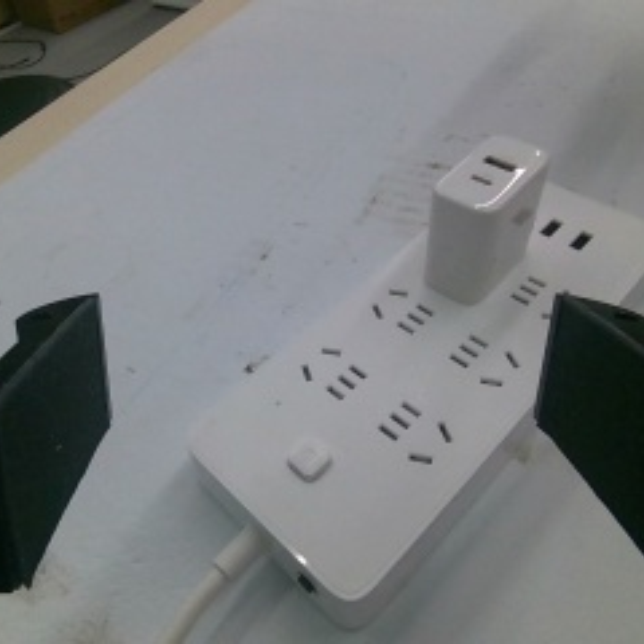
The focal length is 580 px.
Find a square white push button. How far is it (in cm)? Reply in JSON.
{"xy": [307, 462], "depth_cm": 19.9}
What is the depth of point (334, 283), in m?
0.299
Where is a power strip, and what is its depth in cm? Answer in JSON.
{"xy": [352, 449], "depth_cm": 20.2}
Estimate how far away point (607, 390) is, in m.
0.090
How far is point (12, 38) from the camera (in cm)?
246.0
